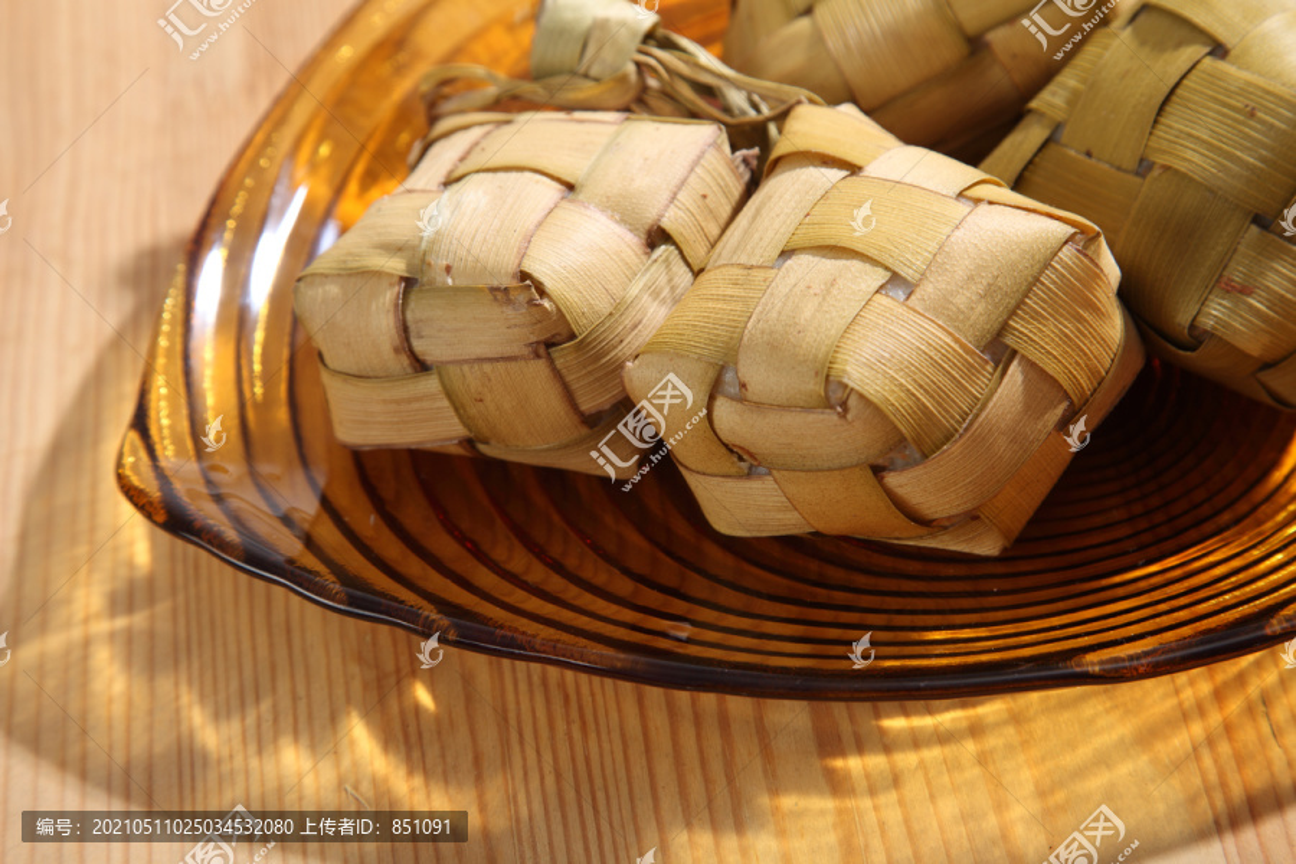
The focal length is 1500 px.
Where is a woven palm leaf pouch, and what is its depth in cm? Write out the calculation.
Pixel: (889, 347)
Edges: (630, 390), (1122, 313)
Size in pixels = √((1122 − 630)² + (390 − 313)²) = 498 px
Real size ≈ 8.0 cm
Distance = focal length × real size / size in pixels = 1500 × 8.0 / 498 = 24.1 cm
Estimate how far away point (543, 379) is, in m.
0.256
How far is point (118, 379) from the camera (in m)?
0.337
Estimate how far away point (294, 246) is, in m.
0.310
